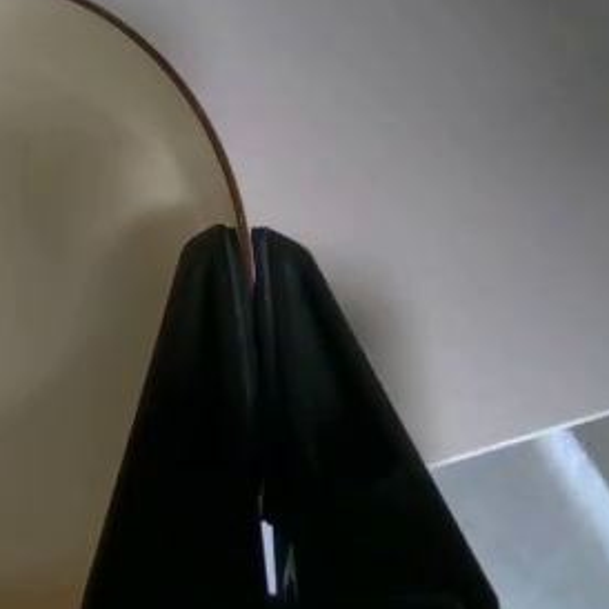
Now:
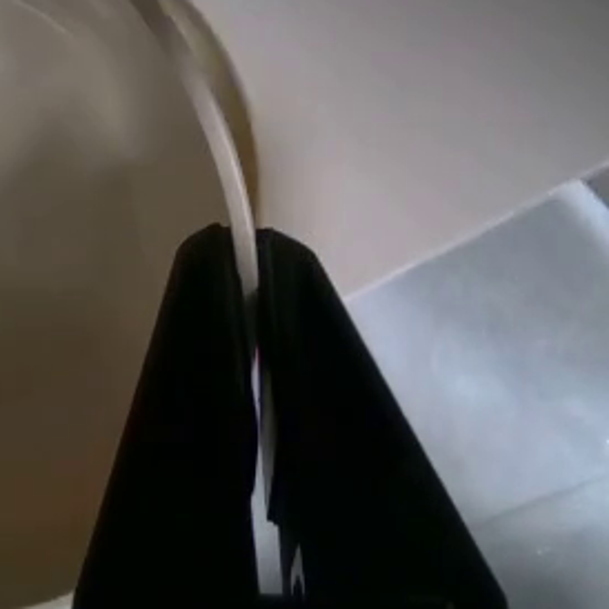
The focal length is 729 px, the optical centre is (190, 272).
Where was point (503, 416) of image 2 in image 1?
out of view
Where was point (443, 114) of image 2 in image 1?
[478, 307]
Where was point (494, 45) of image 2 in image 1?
[553, 235]
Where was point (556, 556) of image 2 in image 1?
out of view
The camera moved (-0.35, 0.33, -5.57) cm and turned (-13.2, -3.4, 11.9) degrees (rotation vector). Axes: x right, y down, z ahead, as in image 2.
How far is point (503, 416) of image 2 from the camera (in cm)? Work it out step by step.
Match in image 1: out of view, so can't triangulate
Depth ≈ 60.2 cm
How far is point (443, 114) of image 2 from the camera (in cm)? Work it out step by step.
Match in image 1: (478, 307)
Lens distortion: small
Corrected for the turn = (478, 307) rotated by (13.2, 3.4, -11.9) degrees = (520, 69)
Parallax in x = 520 − 443 = 77 px
Pixels from centre = 520 − 190 = 330 px
Depth = (focal length × move right − pixels from centre × move ahead) / parallax = (729 × (-0.35) − 330 × (-5.57)) / 77 = (-255.15 − (-1838.1)) / 77 = 1582.95 / 77 = 20.6 cm
